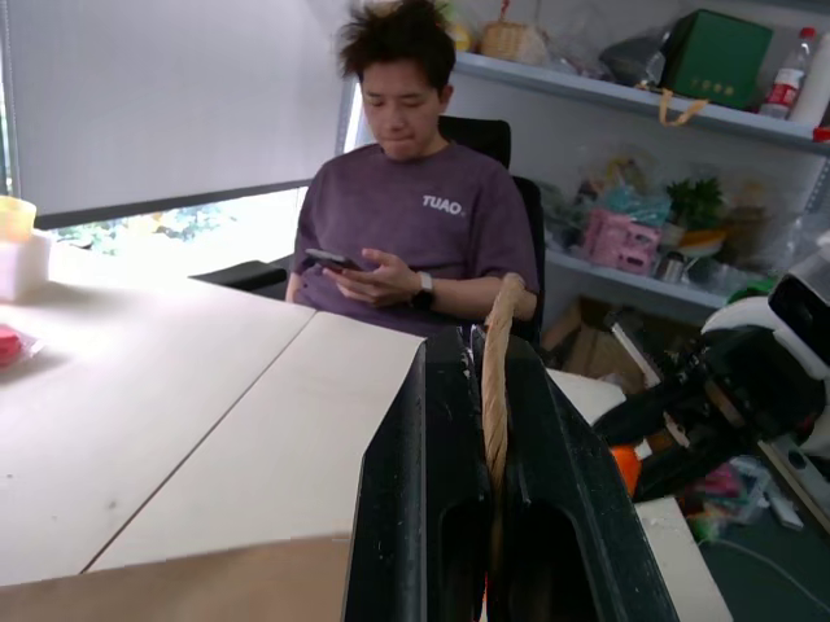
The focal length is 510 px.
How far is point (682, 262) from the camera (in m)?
1.469
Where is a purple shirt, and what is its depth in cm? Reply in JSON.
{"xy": [448, 213], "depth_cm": 93.6}
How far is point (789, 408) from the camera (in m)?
0.187
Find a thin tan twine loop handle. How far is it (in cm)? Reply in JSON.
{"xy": [499, 320], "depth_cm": 7.7}
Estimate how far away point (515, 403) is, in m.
0.069
